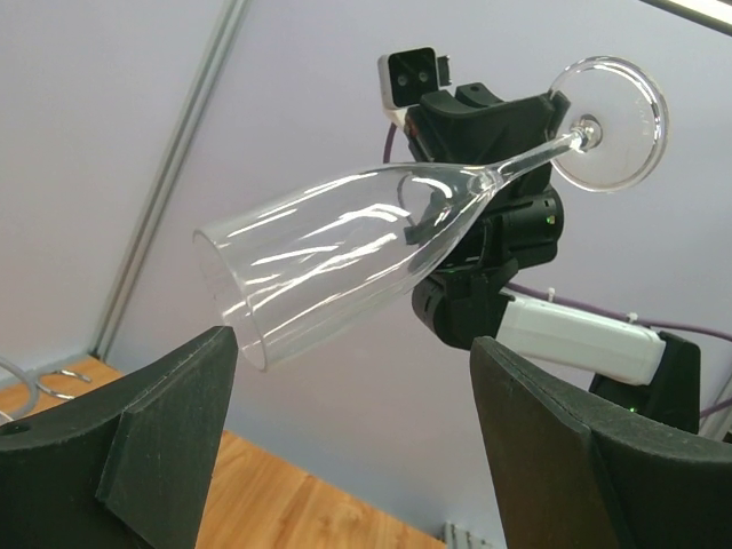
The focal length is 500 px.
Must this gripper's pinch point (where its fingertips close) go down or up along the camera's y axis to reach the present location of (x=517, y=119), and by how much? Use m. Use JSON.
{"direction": "up", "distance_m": 0.112}

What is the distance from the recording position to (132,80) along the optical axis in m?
0.723

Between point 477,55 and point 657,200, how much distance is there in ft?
1.223

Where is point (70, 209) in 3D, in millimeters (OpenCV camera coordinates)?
(-440, -96, 718)

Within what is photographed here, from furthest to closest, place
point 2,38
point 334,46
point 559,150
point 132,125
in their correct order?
point 334,46, point 132,125, point 2,38, point 559,150

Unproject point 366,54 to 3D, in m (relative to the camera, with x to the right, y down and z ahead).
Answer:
(0.000, -0.373, 0.838)

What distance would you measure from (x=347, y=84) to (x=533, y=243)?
0.546 m

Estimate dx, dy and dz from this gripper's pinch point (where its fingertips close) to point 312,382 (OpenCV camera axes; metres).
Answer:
(-0.094, 0.178, 0.753)

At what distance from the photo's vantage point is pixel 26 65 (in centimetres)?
55.0

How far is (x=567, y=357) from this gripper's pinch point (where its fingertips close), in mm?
362

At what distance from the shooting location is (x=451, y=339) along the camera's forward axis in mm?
427

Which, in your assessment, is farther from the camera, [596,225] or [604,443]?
[596,225]

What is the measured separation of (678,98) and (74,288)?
1.022 m

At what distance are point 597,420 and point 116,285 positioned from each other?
97.0 cm

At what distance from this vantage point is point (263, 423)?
919 millimetres

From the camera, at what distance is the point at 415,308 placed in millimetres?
465

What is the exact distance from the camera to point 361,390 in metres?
0.893

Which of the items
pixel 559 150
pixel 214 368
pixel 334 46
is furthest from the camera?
pixel 334 46

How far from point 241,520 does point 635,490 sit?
27.48 inches

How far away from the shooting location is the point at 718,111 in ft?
2.551

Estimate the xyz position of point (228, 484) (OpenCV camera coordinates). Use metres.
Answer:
(-0.203, 0.309, 0.716)

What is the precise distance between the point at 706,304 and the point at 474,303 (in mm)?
600

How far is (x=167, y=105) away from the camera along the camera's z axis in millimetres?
828

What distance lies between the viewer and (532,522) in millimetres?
97

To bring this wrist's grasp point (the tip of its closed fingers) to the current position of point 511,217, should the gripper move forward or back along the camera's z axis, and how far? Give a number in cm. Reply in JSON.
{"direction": "forward", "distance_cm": 25.6}

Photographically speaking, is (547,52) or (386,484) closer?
(547,52)

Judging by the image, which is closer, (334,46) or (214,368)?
(214,368)
